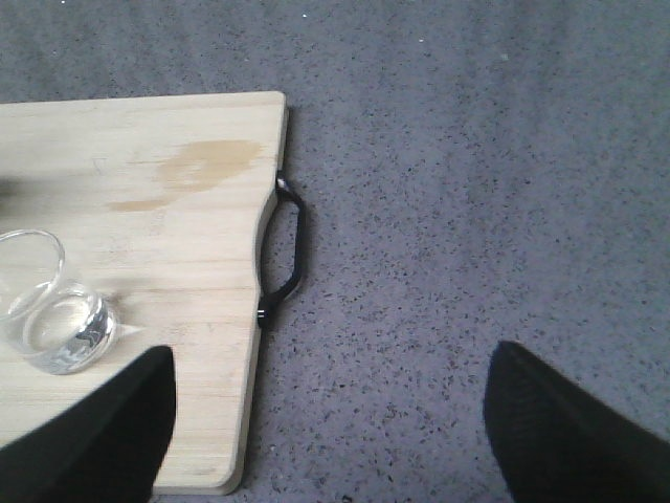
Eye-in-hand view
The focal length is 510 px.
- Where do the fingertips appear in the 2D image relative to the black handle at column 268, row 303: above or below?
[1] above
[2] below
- [2]
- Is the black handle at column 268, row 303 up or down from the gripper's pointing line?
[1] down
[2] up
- [1]
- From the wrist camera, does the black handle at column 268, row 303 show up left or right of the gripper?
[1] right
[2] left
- [2]
